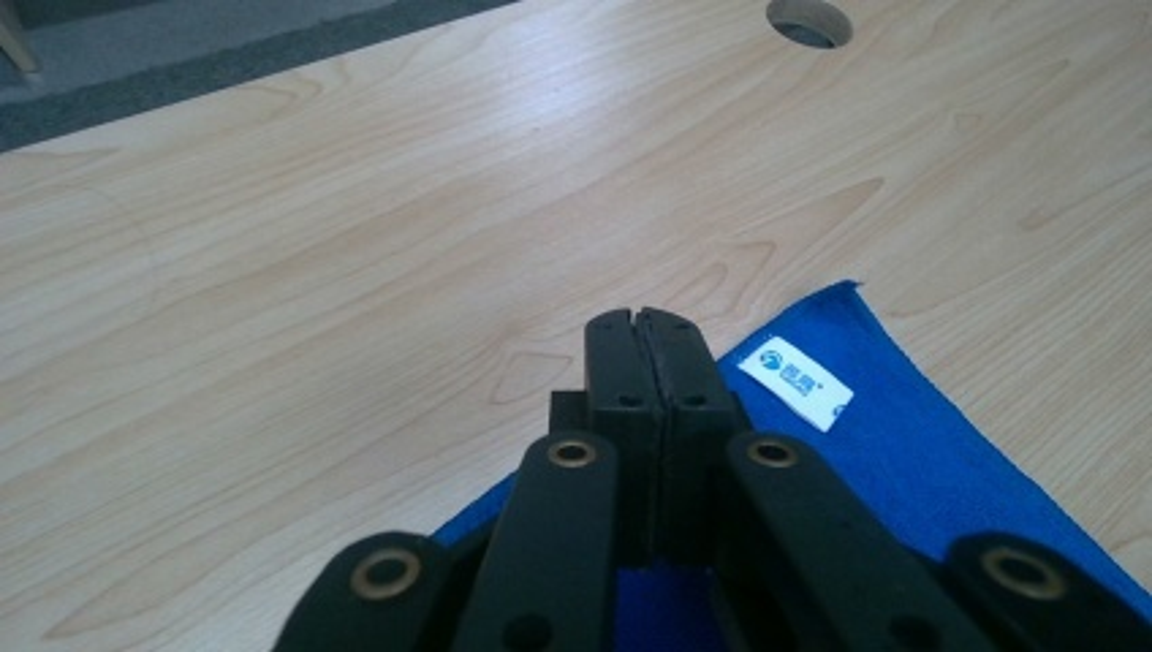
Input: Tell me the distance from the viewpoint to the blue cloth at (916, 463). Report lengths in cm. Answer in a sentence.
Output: From where the picture was taken, the blue cloth at (916, 463) is about 19.2 centimetres away.
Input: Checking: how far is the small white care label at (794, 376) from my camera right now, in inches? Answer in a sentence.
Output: The small white care label at (794, 376) has a depth from the camera of 8.1 inches.
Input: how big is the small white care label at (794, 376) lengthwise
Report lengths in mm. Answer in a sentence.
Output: Taking its longest dimension, the small white care label at (794, 376) measures about 33 millimetres.
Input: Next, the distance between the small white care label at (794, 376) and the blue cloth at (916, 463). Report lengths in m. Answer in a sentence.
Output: A straight line from the small white care label at (794, 376) to the blue cloth at (916, 463) would be 0.047 metres long.
